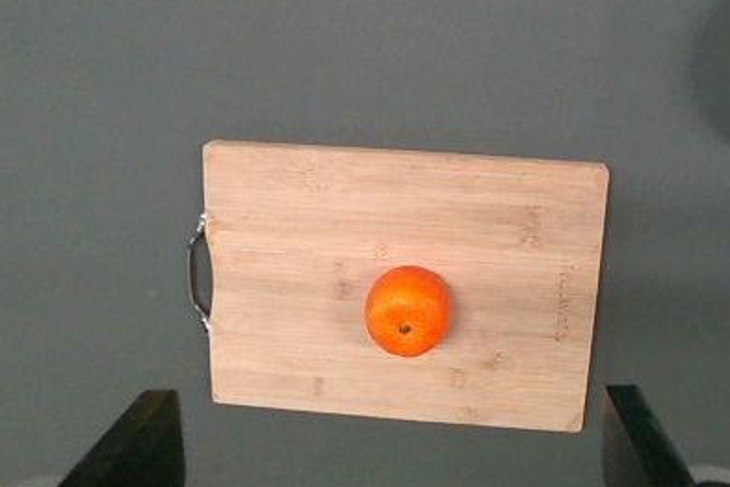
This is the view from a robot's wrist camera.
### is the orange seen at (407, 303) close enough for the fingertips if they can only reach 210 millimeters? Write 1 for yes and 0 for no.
0

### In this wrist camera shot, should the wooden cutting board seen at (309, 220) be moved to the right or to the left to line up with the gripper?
right

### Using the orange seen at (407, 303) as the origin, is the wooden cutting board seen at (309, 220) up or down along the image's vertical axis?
up

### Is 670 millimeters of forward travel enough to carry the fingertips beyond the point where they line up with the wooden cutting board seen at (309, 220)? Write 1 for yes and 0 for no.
1

